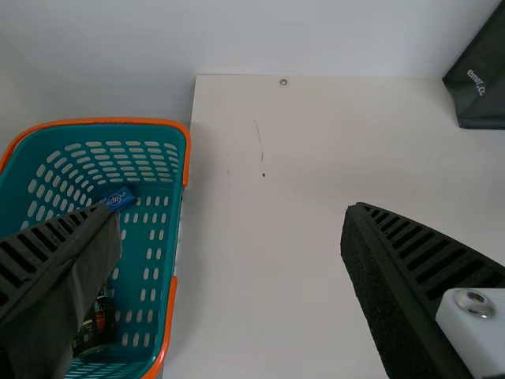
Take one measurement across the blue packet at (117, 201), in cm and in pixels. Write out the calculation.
Physical size ~ 4.3 cm
Edges: (113, 190), (121, 209)
Apparent size = sqrt((121 - 113)**2 + (209 - 190)**2) = 21 px
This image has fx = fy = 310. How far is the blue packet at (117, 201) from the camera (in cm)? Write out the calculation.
Depth = focal length * physical size / apparent size = 310 * 4.3 / 21 = 63.5 cm
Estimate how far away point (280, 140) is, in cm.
53.2
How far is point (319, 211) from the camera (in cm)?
47.5
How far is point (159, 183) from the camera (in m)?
0.629
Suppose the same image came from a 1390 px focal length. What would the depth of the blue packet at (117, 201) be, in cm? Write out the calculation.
Depth = focal length * physical size / apparent size = 1390 * 4.3 / 21 = 284.6 cm
